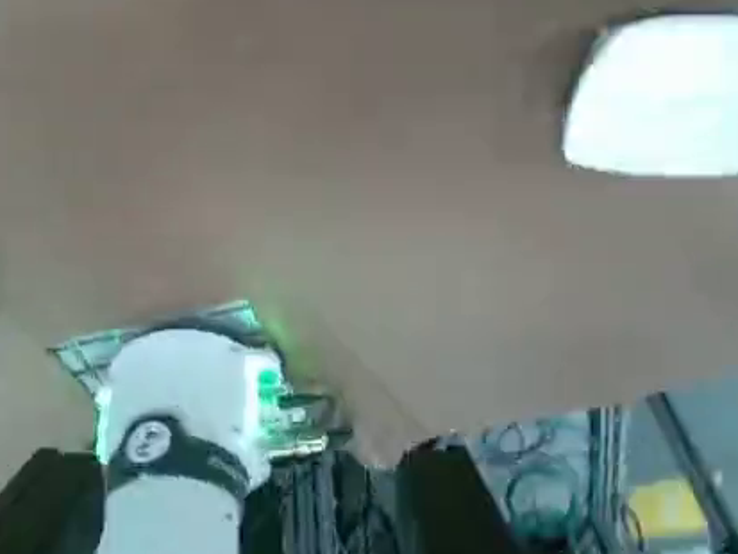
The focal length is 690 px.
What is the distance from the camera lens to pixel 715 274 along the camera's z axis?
2.151 feet

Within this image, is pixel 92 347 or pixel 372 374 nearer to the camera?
pixel 92 347

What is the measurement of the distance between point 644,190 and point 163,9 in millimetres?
394

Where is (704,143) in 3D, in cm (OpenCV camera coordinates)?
(23.6, -9.5, 50.8)

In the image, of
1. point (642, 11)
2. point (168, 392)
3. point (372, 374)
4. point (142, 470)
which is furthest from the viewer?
point (372, 374)

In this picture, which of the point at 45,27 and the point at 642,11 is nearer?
the point at 45,27

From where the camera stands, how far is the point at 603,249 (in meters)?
0.615

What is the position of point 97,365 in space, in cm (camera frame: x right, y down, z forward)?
(-26.5, 8.6, 65.4)

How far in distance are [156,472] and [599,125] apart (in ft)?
1.331

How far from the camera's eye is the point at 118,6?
1.357ft

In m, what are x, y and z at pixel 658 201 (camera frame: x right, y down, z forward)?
(0.233, -0.062, 0.583)

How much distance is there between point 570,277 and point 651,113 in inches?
7.50

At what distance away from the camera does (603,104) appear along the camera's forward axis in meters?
0.470

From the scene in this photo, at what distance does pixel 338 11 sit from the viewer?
0.435m

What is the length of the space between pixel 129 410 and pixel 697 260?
511 mm

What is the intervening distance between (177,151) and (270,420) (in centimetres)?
29.2

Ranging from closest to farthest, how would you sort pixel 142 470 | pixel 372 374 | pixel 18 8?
pixel 18 8 < pixel 142 470 < pixel 372 374

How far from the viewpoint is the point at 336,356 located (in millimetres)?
683

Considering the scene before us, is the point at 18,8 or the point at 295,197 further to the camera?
the point at 295,197

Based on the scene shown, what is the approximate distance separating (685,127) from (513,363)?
305 mm

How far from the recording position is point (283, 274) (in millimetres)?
594

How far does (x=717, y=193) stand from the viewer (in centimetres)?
58.3

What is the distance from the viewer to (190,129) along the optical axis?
48.3cm
